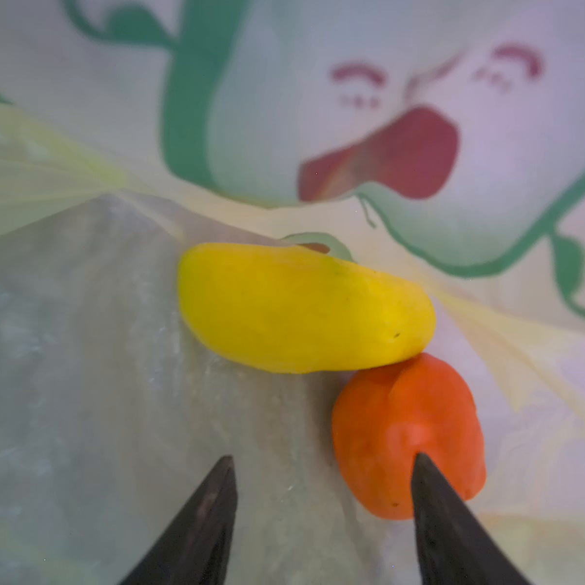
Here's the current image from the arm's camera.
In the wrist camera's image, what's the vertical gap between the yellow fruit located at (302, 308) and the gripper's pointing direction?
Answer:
19 mm up
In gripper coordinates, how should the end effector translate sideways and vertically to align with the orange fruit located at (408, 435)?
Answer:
39 mm to the right and 32 mm down
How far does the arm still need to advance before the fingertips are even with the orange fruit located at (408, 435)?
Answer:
about 38 mm
